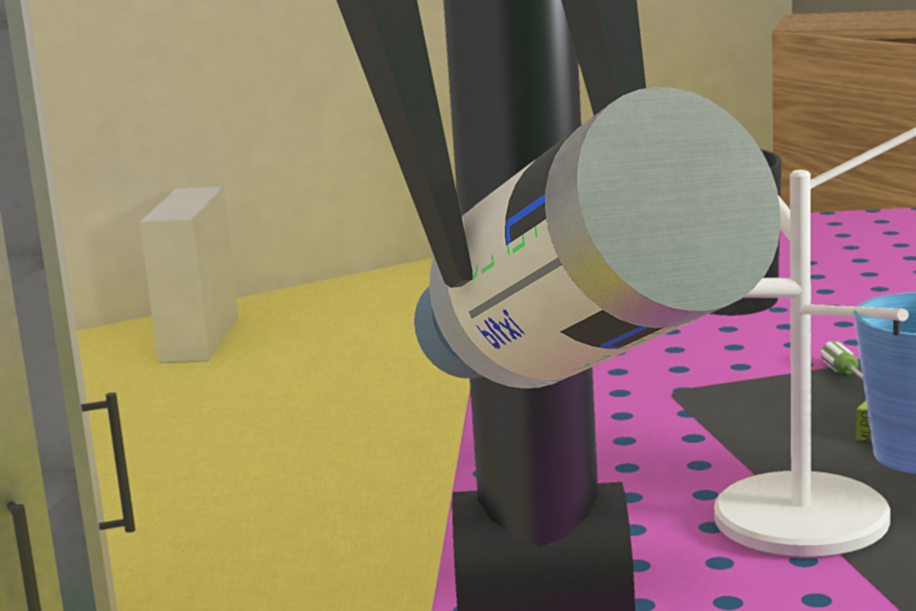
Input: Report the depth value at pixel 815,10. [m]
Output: 5.29 meters
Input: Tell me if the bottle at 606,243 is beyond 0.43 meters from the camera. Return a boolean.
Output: False
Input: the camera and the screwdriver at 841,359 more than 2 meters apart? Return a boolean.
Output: False
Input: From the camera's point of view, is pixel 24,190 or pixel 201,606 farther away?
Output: Pixel 201,606
